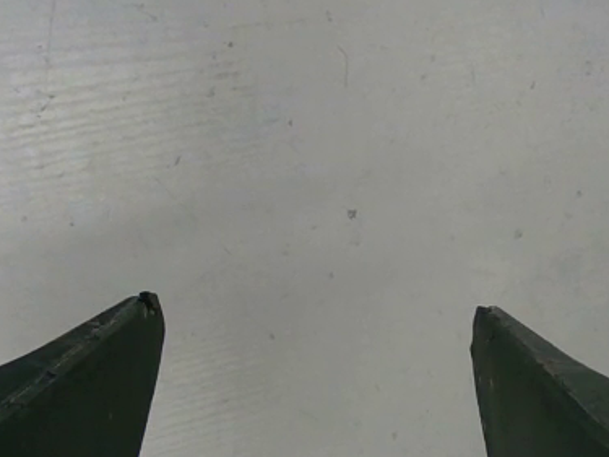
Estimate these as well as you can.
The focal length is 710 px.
Determine whether the spot at 109,282 is positioned at a distance of less than 9.4 in from the camera. Yes or no?
No
How far apart are the spot at 78,187 and the spot at 109,282 in real space, point to point (inches)?
Around 1.7 in
Between the spot at 522,207 and the spot at 132,106, what's closest to the camera?
The spot at 132,106
distance from camera to the spot at 70,166 (inches)?
Around 11.9 in
what is distance between the spot at 522,207 and the spot at 132,106
In inches, please.
Around 8.0 in
Is the distance from the camera to the spot at 447,218 greater than the distance to the spot at 78,187? Yes or no?
Yes
Estimate how far from the lens the spot at 390,122 is. In inches, please.
Around 13.5 in
